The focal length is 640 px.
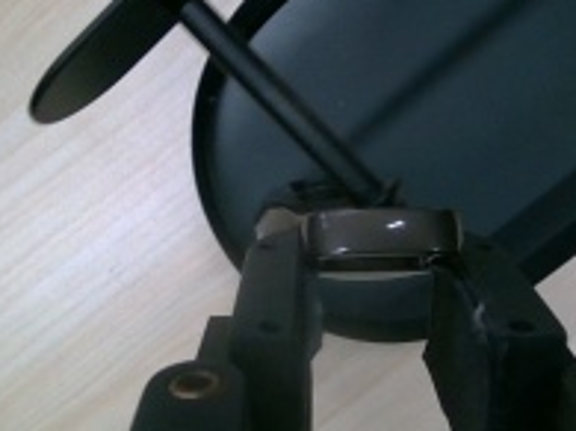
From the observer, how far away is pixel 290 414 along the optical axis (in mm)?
76

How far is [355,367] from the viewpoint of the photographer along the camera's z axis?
10.86 inches

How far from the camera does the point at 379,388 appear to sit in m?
0.276

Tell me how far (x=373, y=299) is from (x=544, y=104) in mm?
107

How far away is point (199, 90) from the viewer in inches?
10.13

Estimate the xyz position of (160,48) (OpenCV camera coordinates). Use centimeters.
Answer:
(-5.2, -6.8, 26.7)

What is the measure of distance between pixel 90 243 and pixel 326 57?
0.413ft

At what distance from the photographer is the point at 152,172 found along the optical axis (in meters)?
0.271

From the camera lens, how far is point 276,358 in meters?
0.075

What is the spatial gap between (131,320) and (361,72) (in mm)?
143

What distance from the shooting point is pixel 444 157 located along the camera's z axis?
0.265 meters

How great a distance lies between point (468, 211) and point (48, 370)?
19.4 centimetres

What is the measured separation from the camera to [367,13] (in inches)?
10.25

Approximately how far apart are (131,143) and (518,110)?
16.0 cm

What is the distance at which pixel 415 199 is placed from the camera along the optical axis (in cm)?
26.8

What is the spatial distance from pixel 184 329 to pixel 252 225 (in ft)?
0.178

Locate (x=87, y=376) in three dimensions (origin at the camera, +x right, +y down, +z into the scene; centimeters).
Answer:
(-8.8, 7.1, 28.1)

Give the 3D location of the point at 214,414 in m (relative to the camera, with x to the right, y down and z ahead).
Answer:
(-0.008, 0.021, 0.066)
